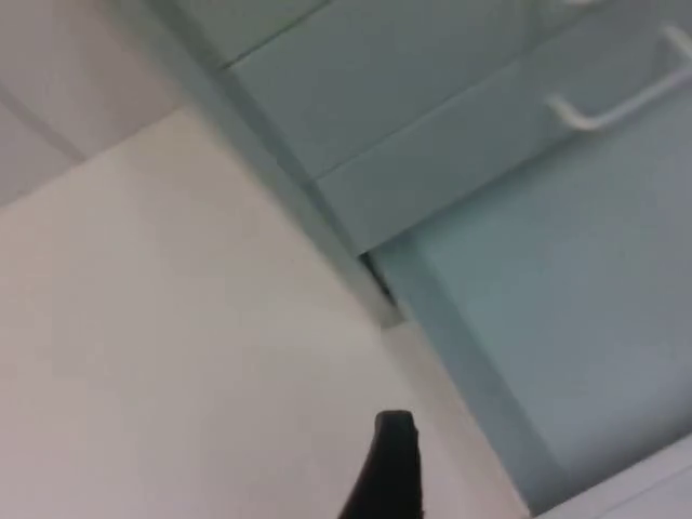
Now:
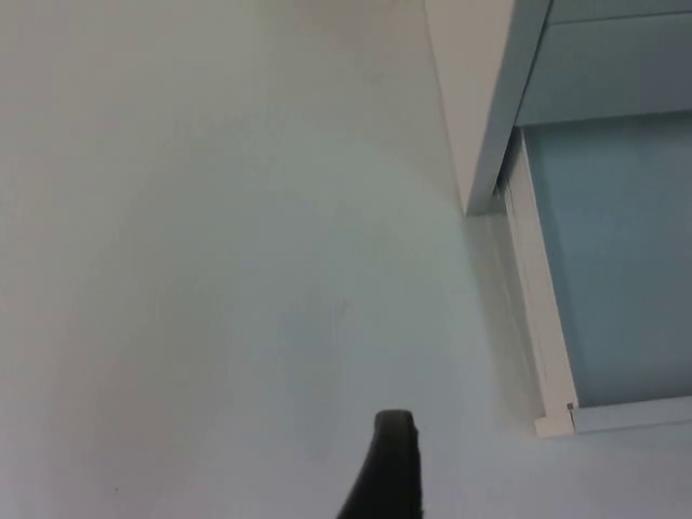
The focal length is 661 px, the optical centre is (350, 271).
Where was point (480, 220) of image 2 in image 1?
[396, 329]
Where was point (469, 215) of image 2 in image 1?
[385, 329]
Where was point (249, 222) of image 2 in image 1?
[187, 423]
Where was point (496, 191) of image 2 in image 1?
[394, 302]
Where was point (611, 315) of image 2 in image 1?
[552, 376]
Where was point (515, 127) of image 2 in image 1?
[360, 256]
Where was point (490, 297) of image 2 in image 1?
[431, 406]
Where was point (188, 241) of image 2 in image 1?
[139, 466]
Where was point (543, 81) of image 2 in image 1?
[351, 217]
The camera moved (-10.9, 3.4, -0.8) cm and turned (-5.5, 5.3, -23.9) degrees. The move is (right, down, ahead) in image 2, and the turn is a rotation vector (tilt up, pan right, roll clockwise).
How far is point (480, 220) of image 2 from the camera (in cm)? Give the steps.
In image 1: (396, 329)
Lens distortion: small
Corrected for the turn = (396, 329) rotated by (5.5, -5.3, 23.9) degrees = (322, 268)
Disparity in x = 322 − 480 = -158 px
Pixels from centre = 322 − 350 = -28 px
Depth = (focal length × move right − pixels from centre × move ahead) / disparity = (661 × (-10.9) − (-28) × (-0.8)) / (-158) = (-7204.9 − 22.4) / (-158) = -7227.3 / (-158) = 45.7 cm
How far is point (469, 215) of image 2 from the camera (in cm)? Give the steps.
In image 1: (385, 329)
Lens distortion: small
Corrected for the turn = (385, 329) rotated by (5.5, -5.3, 23.9) degrees = (312, 264)
Disparity in x = 312 − 469 = -157 px
Pixels from centre = 312 − 350 = -38 px
Depth = (focal length × move right − pixels from centre × move ahead) / disparity = (661 × (-10.9) − (-38) × (-0.8)) / (-157) = (-7204.9 − 30.4) / (-157) = -7235.3 / (-157) = 46.1 cm
